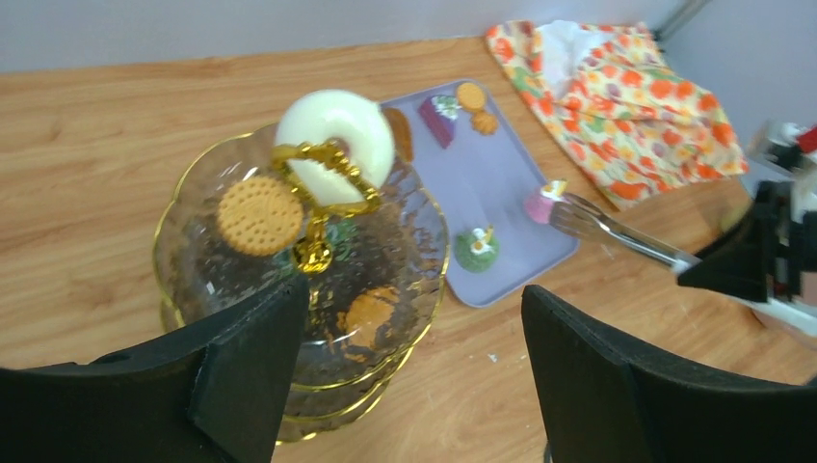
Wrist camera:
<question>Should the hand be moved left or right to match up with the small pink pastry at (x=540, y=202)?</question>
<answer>Right for the small pink pastry at (x=540, y=202).</answer>
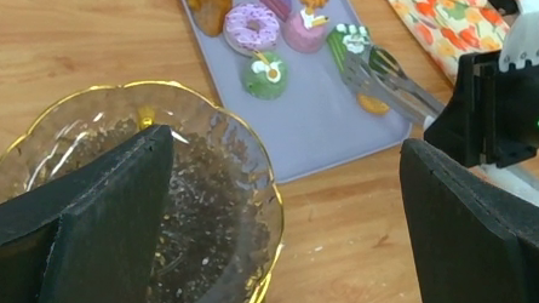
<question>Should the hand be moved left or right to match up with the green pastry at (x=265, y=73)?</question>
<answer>Left for the green pastry at (x=265, y=73).</answer>
